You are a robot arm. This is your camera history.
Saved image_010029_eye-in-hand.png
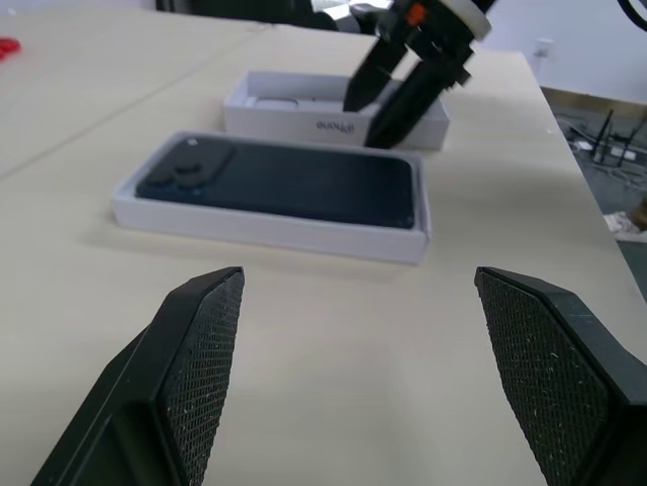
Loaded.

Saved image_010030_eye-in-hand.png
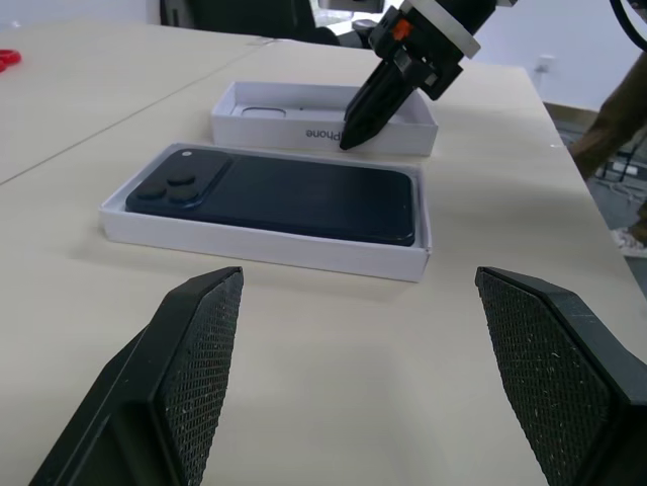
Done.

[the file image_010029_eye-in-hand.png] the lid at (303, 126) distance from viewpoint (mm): 318
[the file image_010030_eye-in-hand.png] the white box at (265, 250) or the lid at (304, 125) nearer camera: white box
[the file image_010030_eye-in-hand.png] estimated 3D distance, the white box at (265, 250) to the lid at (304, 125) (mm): 144
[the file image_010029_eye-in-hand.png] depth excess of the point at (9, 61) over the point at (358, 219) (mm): 254
